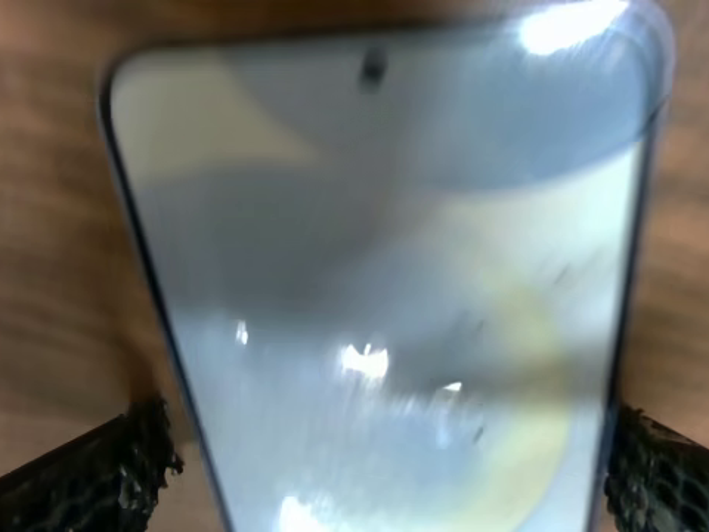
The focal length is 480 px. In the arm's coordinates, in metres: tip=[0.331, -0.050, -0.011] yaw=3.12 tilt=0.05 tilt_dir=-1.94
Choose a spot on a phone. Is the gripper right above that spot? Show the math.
Phone: at (389, 251)
Where the gripper would land: (384, 437)
Gap right in the picture ≈ 0.000 m
Gap up in the picture ≈ 0.040 m
Picture right, in the arm's axes = (cos(yaw), sin(yaw)) = (cos(3.12), sin(3.12)) = (-1.000, 0.022)
Picture up, in the arm's axes = (-sin(yaw), cos(yaw)) = (-0.022, -1.000)
Move = gap right · picture right + gap up · picture up = 0.000 · (-1.000, 0.022) + 0.040 · (-0.022, -1.000) = (-0.001, -0.040) m
Target = tip + move = (0.331, -0.050) + (-0.001, -0.040) = (0.330, -0.090) m
Distance to move = √((-0.001)² + (-0.040)²) = 0.040 m
Lined up (within 0.02 m)? 0.040 ≥ 0.02, so no
